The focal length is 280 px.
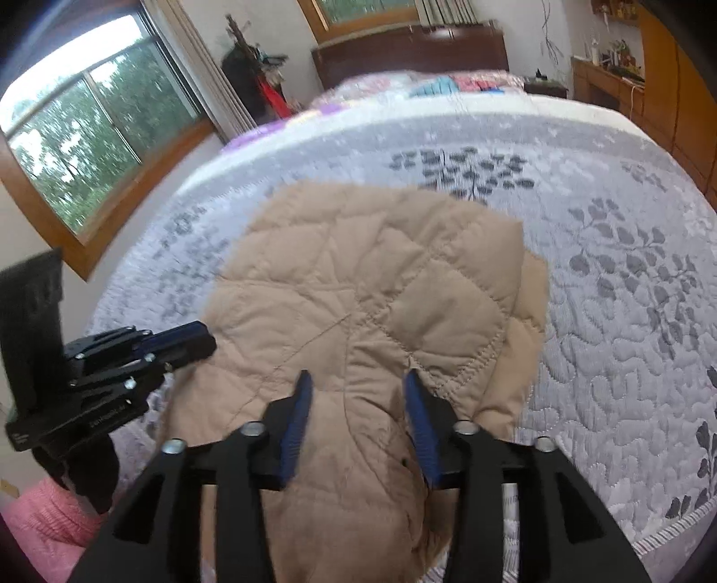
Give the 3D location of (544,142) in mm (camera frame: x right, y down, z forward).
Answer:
(289, -254, 298)

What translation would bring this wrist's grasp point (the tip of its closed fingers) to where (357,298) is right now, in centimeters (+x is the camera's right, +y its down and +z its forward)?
(-0.2, -4.1, 1.8)

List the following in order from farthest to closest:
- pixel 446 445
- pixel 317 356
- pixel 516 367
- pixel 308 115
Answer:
pixel 308 115, pixel 317 356, pixel 516 367, pixel 446 445

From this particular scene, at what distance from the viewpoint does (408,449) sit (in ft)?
0.35

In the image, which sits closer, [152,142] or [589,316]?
[589,316]

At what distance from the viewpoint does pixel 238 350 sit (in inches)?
6.24

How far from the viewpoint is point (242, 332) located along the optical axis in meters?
0.16

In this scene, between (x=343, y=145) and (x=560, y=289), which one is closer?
(x=560, y=289)

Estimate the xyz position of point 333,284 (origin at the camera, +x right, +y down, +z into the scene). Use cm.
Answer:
(-1.4, -1.2, 15.6)

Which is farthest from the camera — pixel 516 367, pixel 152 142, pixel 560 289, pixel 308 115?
pixel 152 142

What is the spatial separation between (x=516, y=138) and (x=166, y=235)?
2.483ft

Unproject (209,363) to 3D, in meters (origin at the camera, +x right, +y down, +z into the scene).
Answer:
(-0.100, 0.039, 0.163)

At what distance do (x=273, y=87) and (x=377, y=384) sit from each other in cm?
267.4

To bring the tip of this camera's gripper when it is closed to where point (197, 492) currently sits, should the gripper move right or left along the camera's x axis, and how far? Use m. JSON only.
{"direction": "left", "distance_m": 0.048}

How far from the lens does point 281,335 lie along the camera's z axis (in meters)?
0.15

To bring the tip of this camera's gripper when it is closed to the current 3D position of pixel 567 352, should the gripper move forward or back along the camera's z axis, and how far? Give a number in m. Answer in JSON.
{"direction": "forward", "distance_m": 0.031}

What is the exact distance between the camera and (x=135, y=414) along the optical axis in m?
0.11

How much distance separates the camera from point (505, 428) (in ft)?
0.35

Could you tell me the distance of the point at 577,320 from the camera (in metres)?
0.17

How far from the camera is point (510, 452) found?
0.212ft

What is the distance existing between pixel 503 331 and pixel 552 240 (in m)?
0.17

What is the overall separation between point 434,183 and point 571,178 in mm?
190

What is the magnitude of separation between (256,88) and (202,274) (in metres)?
2.38

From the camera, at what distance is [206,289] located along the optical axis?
0.34 meters

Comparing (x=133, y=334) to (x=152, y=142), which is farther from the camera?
(x=152, y=142)

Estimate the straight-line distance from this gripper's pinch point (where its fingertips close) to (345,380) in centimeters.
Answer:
0.8

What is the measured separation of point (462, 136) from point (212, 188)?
59.4cm
